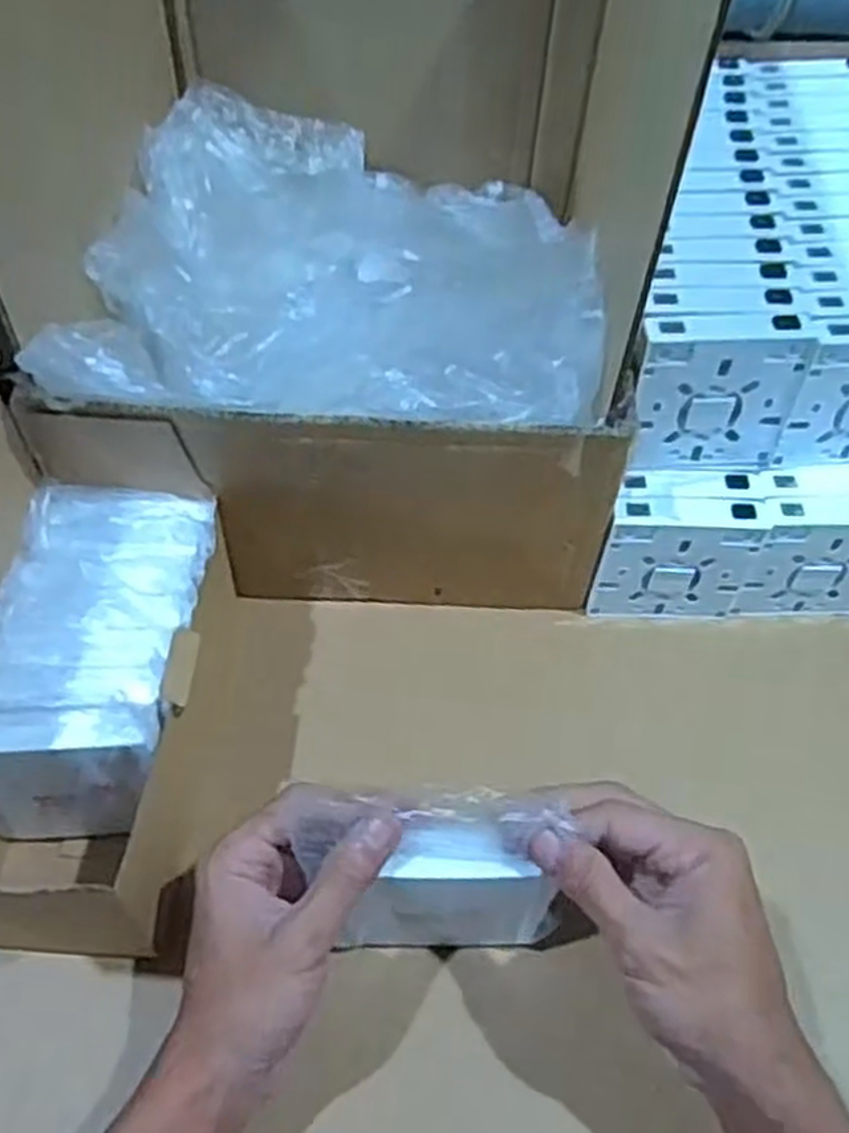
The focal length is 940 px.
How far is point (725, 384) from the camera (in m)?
0.492
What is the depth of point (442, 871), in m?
0.401
